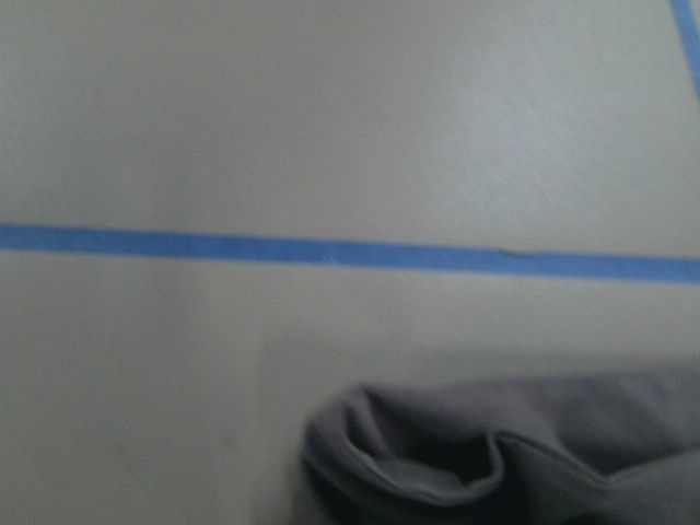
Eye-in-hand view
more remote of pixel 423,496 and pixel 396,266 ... pixel 396,266
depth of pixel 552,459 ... 16.1 cm
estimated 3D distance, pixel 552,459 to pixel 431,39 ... 17.8 cm
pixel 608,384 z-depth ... 17.5 cm
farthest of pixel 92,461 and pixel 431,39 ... pixel 431,39
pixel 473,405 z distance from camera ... 16.9 cm
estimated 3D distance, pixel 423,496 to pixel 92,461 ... 10.7 cm
